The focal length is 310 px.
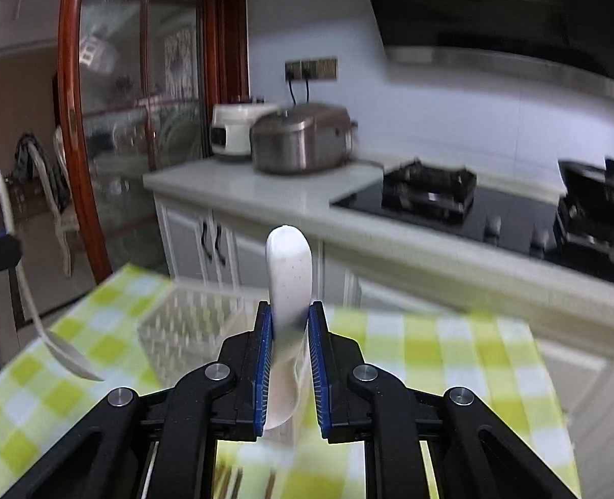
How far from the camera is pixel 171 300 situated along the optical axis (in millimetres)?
289

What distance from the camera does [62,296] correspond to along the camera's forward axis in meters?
1.64

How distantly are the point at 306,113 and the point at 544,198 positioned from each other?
77.5cm

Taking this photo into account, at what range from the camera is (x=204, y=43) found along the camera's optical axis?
117.5 centimetres

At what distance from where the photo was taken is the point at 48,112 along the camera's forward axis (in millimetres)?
3527

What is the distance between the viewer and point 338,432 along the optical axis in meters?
0.07

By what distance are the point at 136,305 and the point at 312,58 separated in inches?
43.32

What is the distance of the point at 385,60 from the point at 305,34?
0.37 meters

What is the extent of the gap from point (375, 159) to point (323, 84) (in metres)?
0.37

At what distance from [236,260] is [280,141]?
36.5cm

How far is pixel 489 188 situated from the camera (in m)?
0.82

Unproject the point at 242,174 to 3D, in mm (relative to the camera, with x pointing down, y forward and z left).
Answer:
(-243, 984, 209)

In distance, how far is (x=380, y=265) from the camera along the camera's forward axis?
587 mm

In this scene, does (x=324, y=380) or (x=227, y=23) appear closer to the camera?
(x=324, y=380)

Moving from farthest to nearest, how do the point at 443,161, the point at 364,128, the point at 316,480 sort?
the point at 364,128, the point at 443,161, the point at 316,480

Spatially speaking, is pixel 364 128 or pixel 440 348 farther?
pixel 364 128

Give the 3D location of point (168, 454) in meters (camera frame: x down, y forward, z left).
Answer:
(0.042, 0.049, 0.027)

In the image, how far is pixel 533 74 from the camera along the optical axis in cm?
61.0

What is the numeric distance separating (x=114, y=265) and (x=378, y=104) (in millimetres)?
1249

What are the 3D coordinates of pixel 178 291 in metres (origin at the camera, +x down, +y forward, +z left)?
(0.043, 0.296, 0.129)

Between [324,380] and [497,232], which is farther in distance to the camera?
[497,232]

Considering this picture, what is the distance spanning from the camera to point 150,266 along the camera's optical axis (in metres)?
1.35

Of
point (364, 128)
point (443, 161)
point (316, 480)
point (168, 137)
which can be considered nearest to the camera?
point (316, 480)
